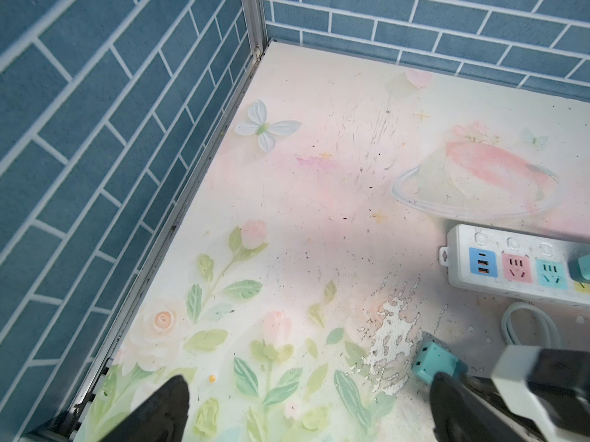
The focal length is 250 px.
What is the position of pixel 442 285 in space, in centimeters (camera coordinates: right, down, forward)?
(20.6, 8.5, 32.9)

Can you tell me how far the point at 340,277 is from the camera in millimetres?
343

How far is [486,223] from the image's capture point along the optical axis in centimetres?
36.5

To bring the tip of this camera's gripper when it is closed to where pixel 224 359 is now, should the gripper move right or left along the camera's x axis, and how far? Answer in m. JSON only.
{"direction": "left", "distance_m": 0.093}

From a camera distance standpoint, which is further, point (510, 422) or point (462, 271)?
point (462, 271)

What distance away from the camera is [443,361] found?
272 mm

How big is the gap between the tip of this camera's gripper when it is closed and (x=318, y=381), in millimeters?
237

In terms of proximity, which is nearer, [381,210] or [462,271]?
[462,271]

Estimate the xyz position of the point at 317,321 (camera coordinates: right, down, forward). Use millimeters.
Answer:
(31, 125, 320)

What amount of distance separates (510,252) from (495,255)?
0.87 inches

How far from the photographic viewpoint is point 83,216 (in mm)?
306

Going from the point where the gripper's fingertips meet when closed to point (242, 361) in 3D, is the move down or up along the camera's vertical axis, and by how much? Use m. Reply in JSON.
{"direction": "down", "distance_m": 0.108}

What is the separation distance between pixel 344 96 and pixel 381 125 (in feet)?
0.318

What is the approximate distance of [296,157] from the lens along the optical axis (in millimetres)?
440

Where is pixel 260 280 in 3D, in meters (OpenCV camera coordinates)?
(-0.048, 0.080, 0.348)

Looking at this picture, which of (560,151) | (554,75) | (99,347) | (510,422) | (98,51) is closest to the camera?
(510,422)

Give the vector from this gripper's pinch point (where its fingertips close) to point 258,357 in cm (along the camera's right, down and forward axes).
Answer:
(-5.0, 10.5, 21.4)

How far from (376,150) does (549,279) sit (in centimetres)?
29.4

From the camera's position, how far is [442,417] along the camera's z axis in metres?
0.082

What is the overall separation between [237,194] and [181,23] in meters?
0.250

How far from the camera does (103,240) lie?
337 millimetres

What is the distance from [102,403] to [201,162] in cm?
37.5

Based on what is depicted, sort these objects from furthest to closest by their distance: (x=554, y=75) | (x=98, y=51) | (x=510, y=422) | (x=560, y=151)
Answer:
(x=554, y=75), (x=560, y=151), (x=98, y=51), (x=510, y=422)

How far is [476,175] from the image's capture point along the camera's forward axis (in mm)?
403

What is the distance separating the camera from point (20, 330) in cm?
26.5

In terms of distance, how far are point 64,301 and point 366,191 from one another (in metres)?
0.422

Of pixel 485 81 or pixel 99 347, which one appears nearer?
pixel 99 347
